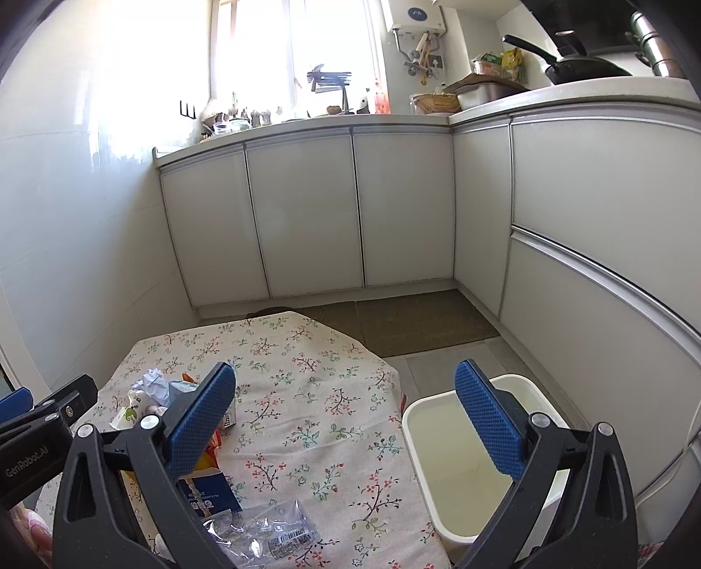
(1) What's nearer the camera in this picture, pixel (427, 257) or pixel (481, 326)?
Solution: pixel (481, 326)
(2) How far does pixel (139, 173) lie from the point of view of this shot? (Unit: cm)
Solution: 72.9
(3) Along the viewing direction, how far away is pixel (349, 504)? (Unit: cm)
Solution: 22.5
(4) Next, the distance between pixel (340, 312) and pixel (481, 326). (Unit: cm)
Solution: 57.3
